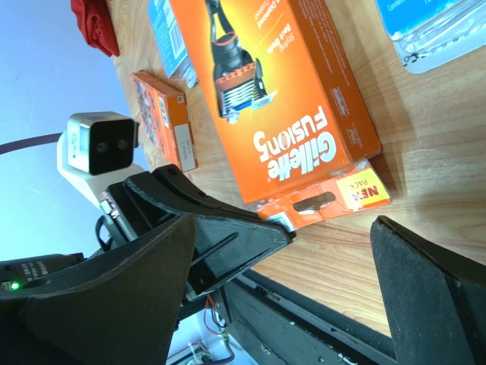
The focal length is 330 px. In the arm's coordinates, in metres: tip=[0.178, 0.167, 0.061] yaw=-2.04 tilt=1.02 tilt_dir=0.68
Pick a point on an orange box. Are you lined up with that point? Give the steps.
Orange box: pixel (353, 193)
Going straight down, the gripper lands at: (337, 195)
Error right in the image ≈ 0.008 m
Error up in the image ≈ 0.004 m
Image right, in the arm's axes = (cos(yaw), sin(yaw)) = (cos(-2.04), sin(-2.04)) = (-0.452, -0.892)
Image up, in the arm's axes = (-sin(yaw), cos(yaw)) = (0.892, -0.452)
Move = error right × image right + error up × image up = 0.008 × (-0.452, -0.892) + 0.004 × (0.892, -0.452) = (0.000, -0.009) m
Target = tip + move = (0.178, 0.167) + (0.000, -0.009) = (0.178, 0.158) m
Length of the move = √(0.000² + (-0.009)²) = 0.009 m
Lined up (within 0.02 m)? 0.009 < 0.02, so yes
